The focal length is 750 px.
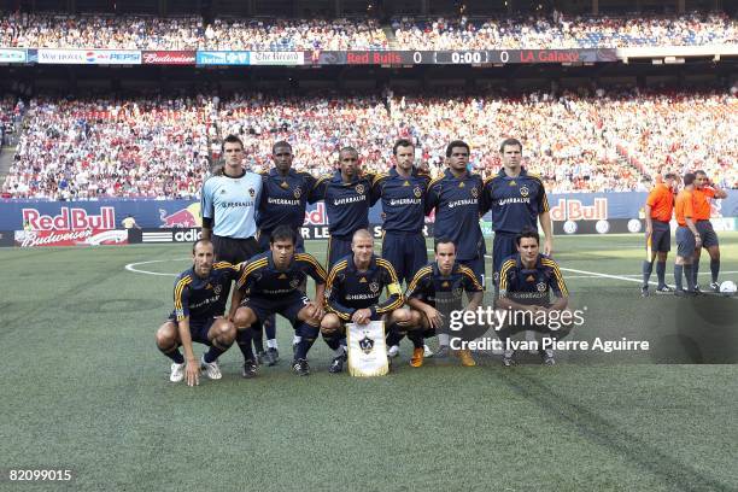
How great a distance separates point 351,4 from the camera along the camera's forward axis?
143ft

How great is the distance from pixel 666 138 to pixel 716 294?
28.1m

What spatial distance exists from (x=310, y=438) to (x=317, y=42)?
37.5 meters

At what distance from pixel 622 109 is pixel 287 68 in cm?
1823

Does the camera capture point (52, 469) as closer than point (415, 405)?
Yes

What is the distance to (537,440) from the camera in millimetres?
4707

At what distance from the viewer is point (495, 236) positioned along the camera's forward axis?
8.09 m

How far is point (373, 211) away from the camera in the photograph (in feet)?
96.0

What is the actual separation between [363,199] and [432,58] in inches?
1292

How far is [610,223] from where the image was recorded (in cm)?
2995

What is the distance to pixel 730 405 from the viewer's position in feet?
17.8

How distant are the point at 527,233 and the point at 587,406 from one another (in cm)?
202

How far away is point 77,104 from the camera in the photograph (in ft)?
127

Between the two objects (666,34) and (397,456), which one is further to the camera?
(666,34)

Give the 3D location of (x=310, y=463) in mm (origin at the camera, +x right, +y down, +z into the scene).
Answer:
(-343, 1276, 4387)

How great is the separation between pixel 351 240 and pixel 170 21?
122 feet

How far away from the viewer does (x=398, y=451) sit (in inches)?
179

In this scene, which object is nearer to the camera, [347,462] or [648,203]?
[347,462]

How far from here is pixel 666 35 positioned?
135 ft

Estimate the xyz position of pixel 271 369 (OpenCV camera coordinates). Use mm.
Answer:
(-918, 1168, 7074)

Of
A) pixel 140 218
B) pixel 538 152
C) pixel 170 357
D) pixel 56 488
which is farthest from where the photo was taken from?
pixel 538 152

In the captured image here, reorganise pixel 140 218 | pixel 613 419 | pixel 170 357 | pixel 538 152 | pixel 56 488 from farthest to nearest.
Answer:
pixel 538 152 → pixel 140 218 → pixel 170 357 → pixel 613 419 → pixel 56 488

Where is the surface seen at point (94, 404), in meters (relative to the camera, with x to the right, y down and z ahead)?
(-2.14, 1.24, 5.84)
